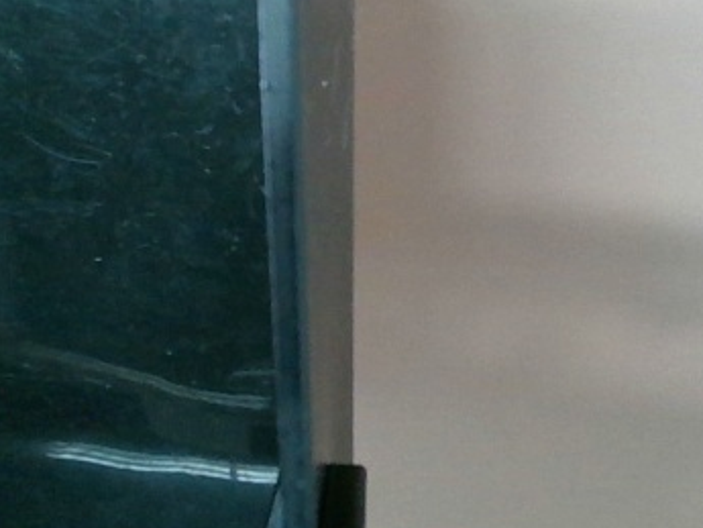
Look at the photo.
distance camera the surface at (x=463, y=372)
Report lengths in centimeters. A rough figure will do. 29 centimeters.
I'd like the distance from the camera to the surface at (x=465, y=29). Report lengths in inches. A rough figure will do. 10 inches.
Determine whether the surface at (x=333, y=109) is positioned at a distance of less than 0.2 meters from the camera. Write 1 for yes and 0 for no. 1
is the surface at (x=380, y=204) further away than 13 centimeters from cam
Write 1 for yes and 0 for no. 1
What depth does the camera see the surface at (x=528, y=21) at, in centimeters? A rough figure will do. 26 centimeters.
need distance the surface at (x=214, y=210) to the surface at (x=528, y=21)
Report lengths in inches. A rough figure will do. 5 inches.
